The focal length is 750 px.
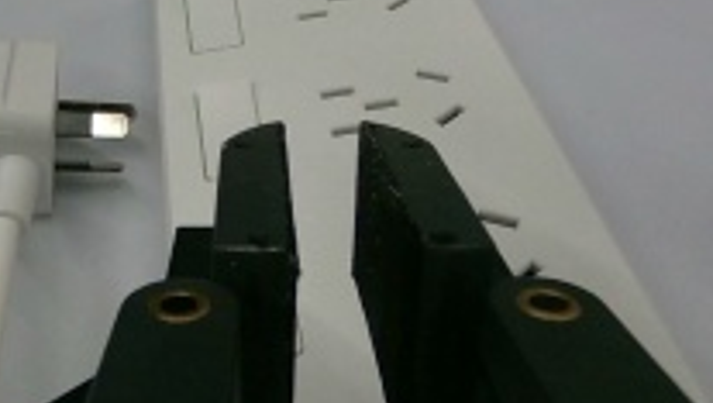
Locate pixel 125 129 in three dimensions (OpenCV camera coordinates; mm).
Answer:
(-57, -18, 180)

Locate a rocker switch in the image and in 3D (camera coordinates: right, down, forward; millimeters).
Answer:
(211,15), at (-39, -50, 194)

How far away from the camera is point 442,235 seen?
0.077 meters

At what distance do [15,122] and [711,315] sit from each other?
156 millimetres

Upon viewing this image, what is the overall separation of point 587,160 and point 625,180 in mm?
10

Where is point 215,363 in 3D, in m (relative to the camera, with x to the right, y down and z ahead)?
(-0.012, 0.013, 0.062)

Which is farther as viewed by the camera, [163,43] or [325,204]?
[163,43]

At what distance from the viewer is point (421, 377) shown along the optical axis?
8.0 centimetres

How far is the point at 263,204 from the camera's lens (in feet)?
0.269

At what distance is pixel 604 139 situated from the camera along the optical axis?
0.203 meters

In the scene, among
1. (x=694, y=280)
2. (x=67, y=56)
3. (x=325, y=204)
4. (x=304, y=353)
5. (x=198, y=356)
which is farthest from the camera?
(x=67, y=56)

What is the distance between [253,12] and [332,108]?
44 millimetres

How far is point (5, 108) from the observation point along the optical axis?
15.8cm

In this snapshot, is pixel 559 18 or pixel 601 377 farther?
pixel 559 18

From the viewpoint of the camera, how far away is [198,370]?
61 mm

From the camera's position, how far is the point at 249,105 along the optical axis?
17.2 centimetres

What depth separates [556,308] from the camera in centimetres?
7.4
